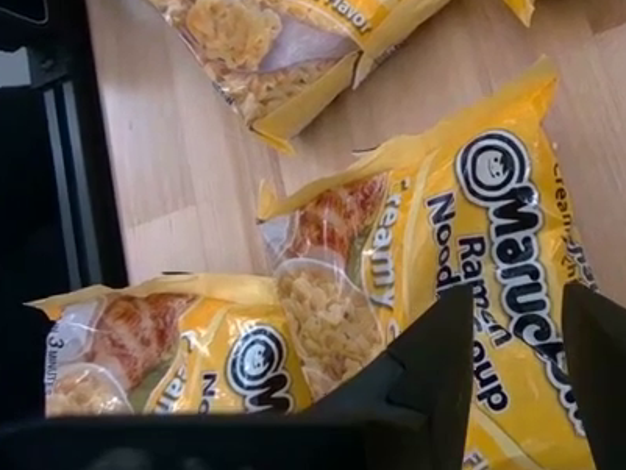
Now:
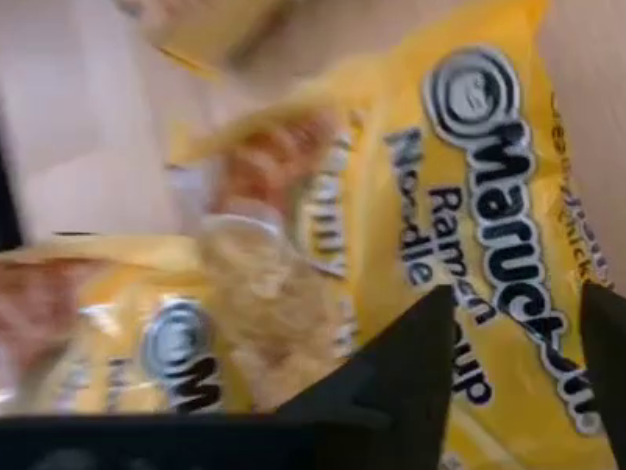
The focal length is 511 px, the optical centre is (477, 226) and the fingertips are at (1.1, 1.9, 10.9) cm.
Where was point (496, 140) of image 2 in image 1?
[511, 201]
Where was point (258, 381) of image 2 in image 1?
[319, 391]
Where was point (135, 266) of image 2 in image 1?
[225, 299]
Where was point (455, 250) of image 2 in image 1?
[479, 287]
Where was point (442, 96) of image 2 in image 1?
[470, 167]
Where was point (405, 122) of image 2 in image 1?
[441, 187]
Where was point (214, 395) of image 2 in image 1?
[284, 406]
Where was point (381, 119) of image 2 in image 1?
[423, 185]
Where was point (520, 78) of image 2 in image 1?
[530, 154]
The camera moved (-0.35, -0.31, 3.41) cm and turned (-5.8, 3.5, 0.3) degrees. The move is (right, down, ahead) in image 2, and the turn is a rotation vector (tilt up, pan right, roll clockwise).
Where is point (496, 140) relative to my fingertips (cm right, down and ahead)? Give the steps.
In image 1: (511, 201)
Lens distortion: small
Corrected for the turn = (511, 201) rotated by (5.8, -3.5, -0.3) degrees = (480, 149)
Disparity in x = 480 - 496 = -16 px
Pixels from centre = 480 - 477 = 3 px
Depth = (focal length * move right - pixels from centre * move ahead) / disparity = (511 * (-0.35) - 3 * 3.41) / (-16) = (-178.85 - 10.23) / (-16) = -189.08 / (-16) = 11.8 cm
Right of the camera = (x - centre x) * depth / focal length = (496 - 477) * 11.8 / 511 = 0.4 cm
Down from the camera = (y - centre y) * depth / focal length = (140 - 226) * 11.8 / 511 = -2.0 cm
Offset = (right, down, depth) - fingertips = (0.4, -2.0, 11.8) - (1.1, 1.9, 10.9) = (-0.7, -3.9, 0.9) cm
Between the fingers? no
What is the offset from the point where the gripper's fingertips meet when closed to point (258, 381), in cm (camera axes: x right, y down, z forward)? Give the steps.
In image 1: (319, 391)
Lens distortion: small
Corrected for the turn = (319, 391) rotated by (5.8, -3.5, -0.3) degrees = (290, 339)
Disparity in y = 339 - 381 = -42 px
Pixels from centre = 339 - 226 = 113 px
Depth = (focal length * move down - pixels from centre * move ahead) / disparity = (511 * (-0.31) - 113 * 3.41) / (-42) = (-158.41 - 385.33) / (-42) = -543.74 / (-42) = 12.9 cm
Right of the camera = (x - centre x) * depth / focal length = (258 - 477) * 12.9 / 511 = -5.5 cm
Down from the camera = (y - centre y) * depth / focal length = (381 - 226) * 12.9 / 511 = 3.9 cm
Offset = (right, down, depth) - fingertips = (-5.5, 3.9, 12.9) - (1.1, 1.9, 10.9) = (-6.6, 2.0, 2.0) cm
Between the fingers? no
